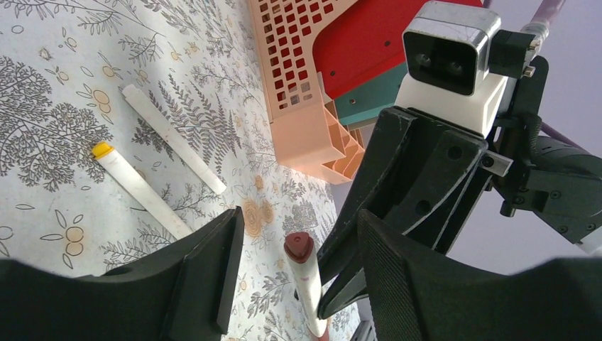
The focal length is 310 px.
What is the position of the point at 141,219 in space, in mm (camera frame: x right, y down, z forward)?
(-114, 32, 215)

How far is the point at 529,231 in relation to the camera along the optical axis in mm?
628

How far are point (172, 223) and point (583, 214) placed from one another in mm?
299

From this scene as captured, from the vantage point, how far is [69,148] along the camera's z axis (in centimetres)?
18.1

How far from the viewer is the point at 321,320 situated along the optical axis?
16.4 cm

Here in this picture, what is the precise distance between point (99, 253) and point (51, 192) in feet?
0.143

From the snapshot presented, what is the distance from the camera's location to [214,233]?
106mm

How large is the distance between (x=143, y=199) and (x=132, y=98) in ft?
0.251

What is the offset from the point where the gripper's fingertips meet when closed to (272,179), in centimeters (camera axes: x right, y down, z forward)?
(-4.0, -1.1, 28.5)

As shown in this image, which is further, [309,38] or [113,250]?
[309,38]

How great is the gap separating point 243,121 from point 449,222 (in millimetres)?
283

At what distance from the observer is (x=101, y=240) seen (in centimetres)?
18.5

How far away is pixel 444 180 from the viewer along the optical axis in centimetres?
16.1

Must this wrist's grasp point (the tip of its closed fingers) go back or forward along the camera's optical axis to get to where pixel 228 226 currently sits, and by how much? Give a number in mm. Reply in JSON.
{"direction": "back", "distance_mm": 33}

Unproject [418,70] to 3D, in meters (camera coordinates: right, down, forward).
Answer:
(0.068, -0.060, 0.178)

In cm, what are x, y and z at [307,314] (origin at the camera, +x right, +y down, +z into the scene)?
(0.3, 7.5, 16.3)

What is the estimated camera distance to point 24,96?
16.6 centimetres

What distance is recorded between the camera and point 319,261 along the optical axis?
0.169 m

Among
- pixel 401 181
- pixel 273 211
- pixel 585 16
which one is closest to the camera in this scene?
pixel 401 181

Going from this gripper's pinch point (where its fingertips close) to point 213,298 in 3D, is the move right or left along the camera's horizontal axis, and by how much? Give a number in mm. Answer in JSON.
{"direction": "left", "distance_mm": 27}

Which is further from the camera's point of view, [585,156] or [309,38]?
[309,38]

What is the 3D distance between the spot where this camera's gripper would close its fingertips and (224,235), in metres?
0.046

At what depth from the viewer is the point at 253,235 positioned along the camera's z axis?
1.134 ft

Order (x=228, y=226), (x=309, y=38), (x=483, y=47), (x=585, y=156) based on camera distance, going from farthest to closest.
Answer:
(x=309, y=38) → (x=585, y=156) → (x=483, y=47) → (x=228, y=226)

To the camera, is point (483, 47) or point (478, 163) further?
point (478, 163)

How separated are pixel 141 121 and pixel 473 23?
0.231 m

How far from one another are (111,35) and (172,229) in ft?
0.513
